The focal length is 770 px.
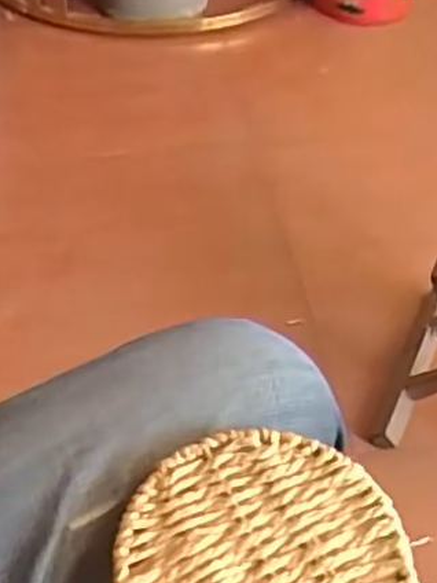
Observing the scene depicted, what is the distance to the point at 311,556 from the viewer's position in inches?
11.58

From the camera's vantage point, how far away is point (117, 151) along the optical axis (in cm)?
123.9

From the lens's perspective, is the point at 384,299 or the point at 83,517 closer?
the point at 83,517

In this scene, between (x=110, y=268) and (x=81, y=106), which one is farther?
(x=81, y=106)

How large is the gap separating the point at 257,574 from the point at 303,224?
93.2cm

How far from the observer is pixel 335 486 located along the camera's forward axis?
0.311 metres

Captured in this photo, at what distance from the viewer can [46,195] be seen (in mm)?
1132

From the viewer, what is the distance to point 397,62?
1.508 m

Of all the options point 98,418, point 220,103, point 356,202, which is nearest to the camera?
point 98,418

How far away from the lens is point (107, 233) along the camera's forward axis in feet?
3.721

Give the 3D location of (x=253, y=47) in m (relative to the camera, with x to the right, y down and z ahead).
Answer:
(0.061, -0.436, 1.445)

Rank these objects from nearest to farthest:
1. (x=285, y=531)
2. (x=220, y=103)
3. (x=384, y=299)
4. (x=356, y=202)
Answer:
(x=285, y=531), (x=384, y=299), (x=356, y=202), (x=220, y=103)

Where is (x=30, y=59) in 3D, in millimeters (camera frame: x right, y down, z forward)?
(-336, -408, 1404)

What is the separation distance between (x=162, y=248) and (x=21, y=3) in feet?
2.194

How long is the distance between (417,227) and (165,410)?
84.5cm

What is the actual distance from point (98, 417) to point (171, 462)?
46 millimetres

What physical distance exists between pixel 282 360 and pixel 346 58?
118.4cm

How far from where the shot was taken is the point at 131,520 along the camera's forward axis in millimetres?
304

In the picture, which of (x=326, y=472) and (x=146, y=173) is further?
(x=146, y=173)

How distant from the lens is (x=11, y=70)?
1379 mm

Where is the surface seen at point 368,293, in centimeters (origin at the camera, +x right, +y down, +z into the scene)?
(21.0, 0.6, 108.7)

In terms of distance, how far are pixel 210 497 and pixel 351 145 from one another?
1029 millimetres

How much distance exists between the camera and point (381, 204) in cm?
116.2
